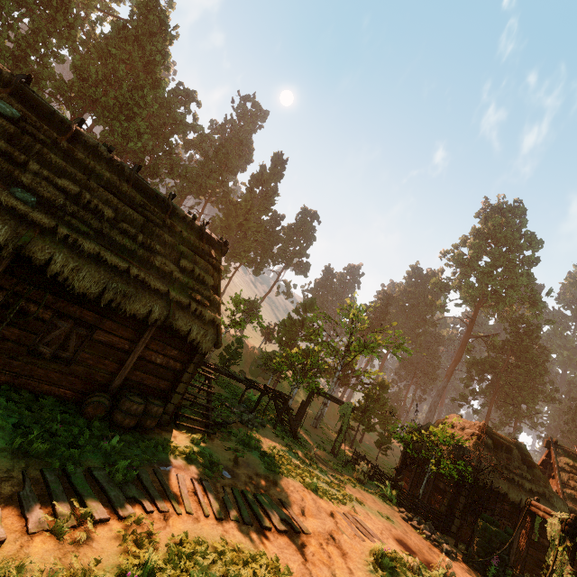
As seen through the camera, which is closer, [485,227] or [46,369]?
[46,369]

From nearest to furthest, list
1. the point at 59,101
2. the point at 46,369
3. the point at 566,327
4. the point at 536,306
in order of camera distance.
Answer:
1. the point at 46,369
2. the point at 59,101
3. the point at 536,306
4. the point at 566,327

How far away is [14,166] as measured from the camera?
789cm

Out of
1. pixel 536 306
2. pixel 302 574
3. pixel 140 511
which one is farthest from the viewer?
pixel 536 306

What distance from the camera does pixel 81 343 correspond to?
845 centimetres

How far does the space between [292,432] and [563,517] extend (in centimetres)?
1233

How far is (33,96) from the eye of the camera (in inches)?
376

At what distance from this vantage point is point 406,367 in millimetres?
63531

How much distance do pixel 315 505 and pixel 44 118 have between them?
619 inches

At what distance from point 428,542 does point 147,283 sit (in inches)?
617

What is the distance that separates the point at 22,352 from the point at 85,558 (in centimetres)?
569

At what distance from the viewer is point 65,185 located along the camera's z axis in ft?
28.5

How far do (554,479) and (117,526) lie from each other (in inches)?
1114

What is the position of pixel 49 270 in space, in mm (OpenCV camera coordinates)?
(-6099, -471, 7352)

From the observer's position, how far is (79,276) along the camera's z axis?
777 cm

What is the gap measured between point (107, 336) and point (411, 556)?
1134 cm

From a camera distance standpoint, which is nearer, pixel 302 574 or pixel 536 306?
pixel 302 574

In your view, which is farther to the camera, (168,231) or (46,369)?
(168,231)

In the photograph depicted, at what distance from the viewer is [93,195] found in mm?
9516

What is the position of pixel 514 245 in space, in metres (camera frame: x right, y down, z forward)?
(43.18, -8.19, 55.16)

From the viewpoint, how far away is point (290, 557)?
662cm

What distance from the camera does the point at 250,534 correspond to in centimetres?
669

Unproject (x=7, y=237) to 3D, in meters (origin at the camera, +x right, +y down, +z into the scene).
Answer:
(-6.58, -1.19, 6.76)
